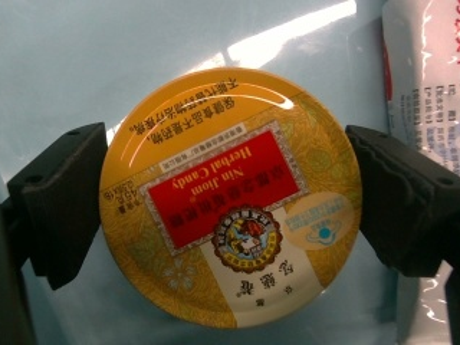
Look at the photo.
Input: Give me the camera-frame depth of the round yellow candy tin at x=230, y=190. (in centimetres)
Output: Seen from the camera, the round yellow candy tin at x=230, y=190 lies at a depth of 7.6 cm.
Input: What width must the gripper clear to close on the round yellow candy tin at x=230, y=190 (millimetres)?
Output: The width of the round yellow candy tin at x=230, y=190 is 65 mm.
